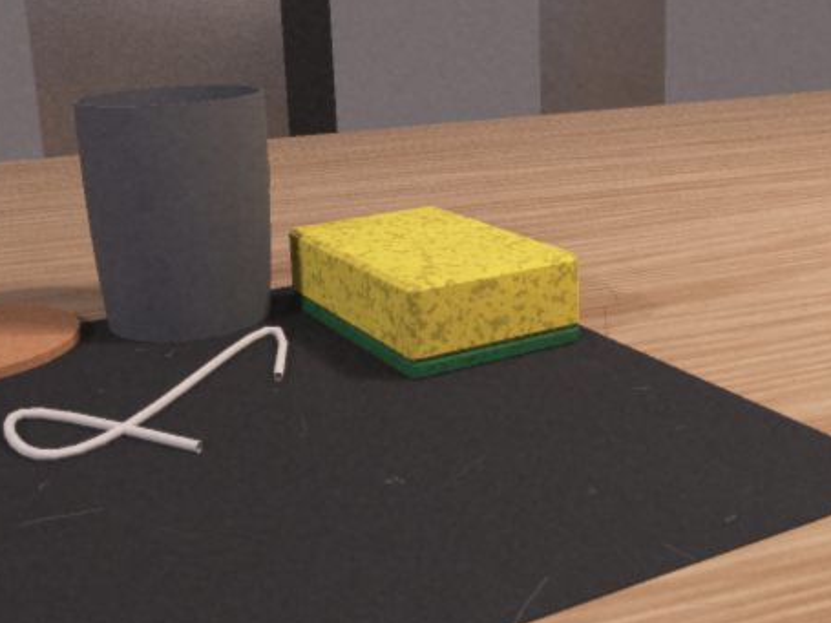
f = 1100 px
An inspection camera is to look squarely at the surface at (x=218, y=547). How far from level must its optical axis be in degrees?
90
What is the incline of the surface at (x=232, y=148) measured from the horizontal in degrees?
89
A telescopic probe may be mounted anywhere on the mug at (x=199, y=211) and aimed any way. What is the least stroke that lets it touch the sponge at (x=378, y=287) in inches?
0.3
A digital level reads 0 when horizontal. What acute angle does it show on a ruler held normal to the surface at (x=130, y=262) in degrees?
3
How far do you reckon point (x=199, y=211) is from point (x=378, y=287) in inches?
3.1
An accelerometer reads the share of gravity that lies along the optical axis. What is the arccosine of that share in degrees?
72
